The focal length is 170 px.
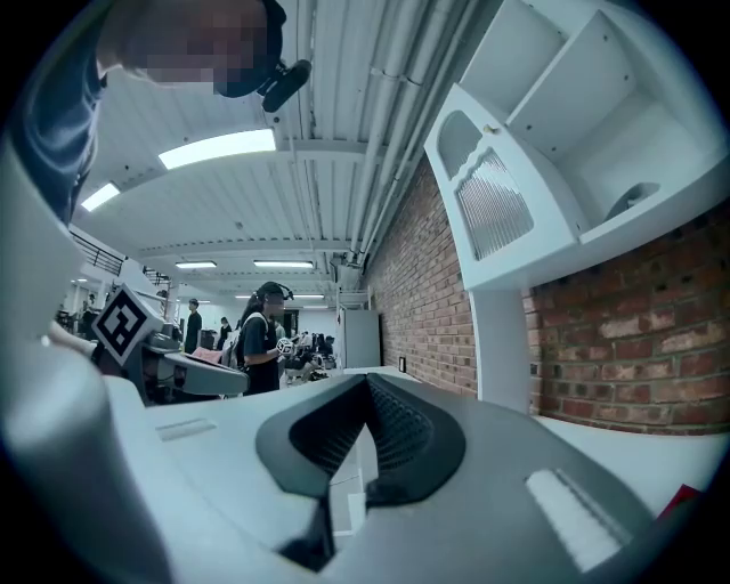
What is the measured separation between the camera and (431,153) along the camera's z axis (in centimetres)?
54.5

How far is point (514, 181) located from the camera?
0.260 meters

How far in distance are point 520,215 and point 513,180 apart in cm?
7.7

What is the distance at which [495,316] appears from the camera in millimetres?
428

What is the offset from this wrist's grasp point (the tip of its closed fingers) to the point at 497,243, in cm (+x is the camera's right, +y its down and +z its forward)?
(30.5, -15.6, 22.7)

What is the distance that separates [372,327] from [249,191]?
2.464 m

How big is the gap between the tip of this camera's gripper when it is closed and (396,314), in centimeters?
182.1

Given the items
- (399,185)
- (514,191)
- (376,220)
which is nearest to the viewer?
(514,191)

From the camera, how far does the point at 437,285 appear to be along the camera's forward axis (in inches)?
43.48

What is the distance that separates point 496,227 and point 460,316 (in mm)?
656

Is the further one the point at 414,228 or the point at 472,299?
the point at 414,228

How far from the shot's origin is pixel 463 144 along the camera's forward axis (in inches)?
15.43

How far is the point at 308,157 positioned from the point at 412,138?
0.905 m

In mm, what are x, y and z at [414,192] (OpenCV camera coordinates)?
(419, -854, 1388)

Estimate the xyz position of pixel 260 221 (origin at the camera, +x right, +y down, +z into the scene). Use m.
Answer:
(-1.687, -1.053, 2.379)

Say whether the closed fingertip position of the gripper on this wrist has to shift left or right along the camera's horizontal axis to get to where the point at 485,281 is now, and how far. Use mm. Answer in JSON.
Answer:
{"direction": "right", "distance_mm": 294}

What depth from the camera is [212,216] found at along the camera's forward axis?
204.1 centimetres

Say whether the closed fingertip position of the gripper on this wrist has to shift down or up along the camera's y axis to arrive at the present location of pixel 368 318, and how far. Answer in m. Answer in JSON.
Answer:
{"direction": "down", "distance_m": 0.378}

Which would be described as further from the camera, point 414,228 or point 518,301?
point 414,228

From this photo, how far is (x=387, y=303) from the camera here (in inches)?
87.63

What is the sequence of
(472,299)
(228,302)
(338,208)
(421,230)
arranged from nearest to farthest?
(472,299)
(421,230)
(338,208)
(228,302)

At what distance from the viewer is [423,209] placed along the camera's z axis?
4.077 feet

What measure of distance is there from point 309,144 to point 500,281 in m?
1.764

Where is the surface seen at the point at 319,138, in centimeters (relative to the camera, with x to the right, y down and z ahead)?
(-44.5, -140.6, 128.9)

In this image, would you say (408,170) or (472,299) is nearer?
(472,299)

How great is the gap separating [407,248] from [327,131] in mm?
1324

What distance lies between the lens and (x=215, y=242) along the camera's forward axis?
8.838 feet
